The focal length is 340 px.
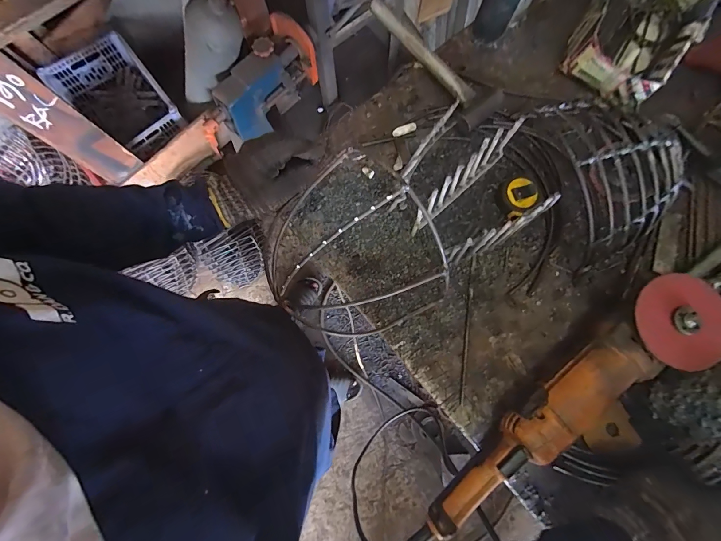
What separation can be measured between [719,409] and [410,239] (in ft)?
1.178

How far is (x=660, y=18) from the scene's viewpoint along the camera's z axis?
1.698ft

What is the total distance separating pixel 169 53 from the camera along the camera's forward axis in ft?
4.926

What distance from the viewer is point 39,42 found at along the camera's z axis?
1.385 meters

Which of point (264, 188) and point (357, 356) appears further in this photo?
point (357, 356)

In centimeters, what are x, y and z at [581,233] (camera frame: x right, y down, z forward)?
(31.1, -5.2, 47.3)

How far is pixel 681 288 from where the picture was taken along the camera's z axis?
0.357 metres

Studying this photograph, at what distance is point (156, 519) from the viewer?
0.181m

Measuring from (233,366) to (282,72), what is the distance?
110.5 centimetres

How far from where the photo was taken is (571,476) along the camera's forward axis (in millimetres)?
406

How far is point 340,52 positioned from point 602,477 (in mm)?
1550

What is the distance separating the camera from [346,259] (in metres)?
0.460

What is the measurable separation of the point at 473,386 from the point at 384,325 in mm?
137

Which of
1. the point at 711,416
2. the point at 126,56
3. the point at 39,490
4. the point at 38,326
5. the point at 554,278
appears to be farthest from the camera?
the point at 126,56

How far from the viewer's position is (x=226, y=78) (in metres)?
1.062

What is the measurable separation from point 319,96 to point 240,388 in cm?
147.0

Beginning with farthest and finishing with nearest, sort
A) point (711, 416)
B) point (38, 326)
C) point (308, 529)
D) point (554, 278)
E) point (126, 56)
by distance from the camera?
1. point (126, 56)
2. point (308, 529)
3. point (554, 278)
4. point (711, 416)
5. point (38, 326)

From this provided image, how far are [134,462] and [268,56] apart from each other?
117.9cm

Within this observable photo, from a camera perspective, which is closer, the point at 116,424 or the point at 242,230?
the point at 116,424

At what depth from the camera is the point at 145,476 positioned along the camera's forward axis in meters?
0.193

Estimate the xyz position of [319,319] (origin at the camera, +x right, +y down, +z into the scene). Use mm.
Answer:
(-163, 190, 1322)

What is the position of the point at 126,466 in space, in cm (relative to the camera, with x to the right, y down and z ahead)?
(-13.1, 11.0, 18.9)

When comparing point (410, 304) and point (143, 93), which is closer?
point (410, 304)
